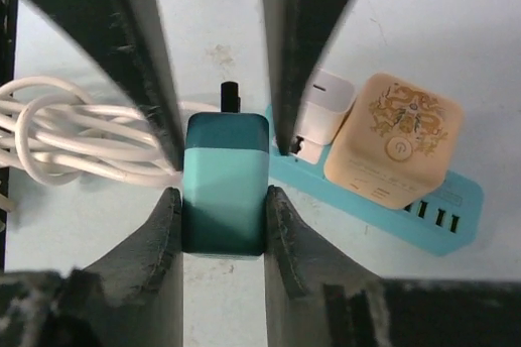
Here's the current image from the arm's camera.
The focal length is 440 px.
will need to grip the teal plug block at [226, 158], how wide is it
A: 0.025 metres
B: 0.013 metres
A
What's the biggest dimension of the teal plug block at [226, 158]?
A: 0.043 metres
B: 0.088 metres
A
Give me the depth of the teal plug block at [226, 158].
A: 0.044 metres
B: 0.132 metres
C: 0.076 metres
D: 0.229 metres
B
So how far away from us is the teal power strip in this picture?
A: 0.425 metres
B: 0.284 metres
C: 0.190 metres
B
